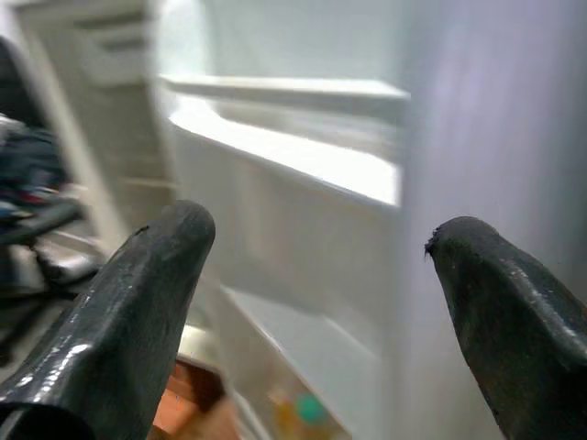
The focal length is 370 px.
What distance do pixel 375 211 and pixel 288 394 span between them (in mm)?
427

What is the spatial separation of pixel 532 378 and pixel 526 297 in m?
0.014

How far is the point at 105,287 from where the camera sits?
0.064 m

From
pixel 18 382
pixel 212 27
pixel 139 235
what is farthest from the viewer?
pixel 212 27

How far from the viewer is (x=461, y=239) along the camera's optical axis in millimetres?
88

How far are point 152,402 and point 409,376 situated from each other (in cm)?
16.0

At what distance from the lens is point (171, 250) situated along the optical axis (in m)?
0.077

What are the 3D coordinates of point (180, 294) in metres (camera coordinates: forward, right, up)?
(0.081, -0.025, -0.017)

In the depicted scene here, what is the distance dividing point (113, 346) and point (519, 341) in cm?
6.9

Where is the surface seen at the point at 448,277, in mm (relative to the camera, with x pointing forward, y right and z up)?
(93, 38, -15)

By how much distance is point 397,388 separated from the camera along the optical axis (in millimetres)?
202

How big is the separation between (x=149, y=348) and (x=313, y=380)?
315 mm

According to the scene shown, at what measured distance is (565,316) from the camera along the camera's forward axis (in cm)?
6.1

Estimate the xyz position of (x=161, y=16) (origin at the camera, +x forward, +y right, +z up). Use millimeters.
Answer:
(388, -139, 209)

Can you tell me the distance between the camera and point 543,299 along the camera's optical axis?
0.064 meters

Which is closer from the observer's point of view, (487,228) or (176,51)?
(487,228)

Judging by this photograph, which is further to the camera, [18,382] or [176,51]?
[176,51]

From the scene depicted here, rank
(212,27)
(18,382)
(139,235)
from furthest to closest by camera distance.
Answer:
(212,27), (139,235), (18,382)

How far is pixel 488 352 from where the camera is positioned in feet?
0.250

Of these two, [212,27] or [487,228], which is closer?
[487,228]

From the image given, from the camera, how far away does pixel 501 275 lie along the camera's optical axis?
72 mm

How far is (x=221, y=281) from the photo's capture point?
1.637 ft

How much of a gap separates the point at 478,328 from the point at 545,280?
0.018 meters
